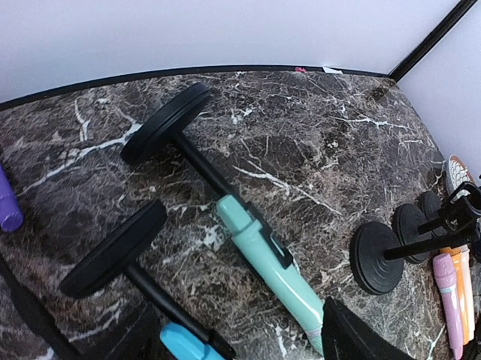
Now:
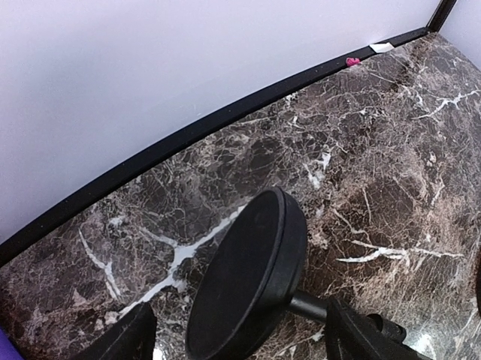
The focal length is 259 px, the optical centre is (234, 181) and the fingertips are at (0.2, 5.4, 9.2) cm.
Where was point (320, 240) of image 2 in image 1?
[225, 151]
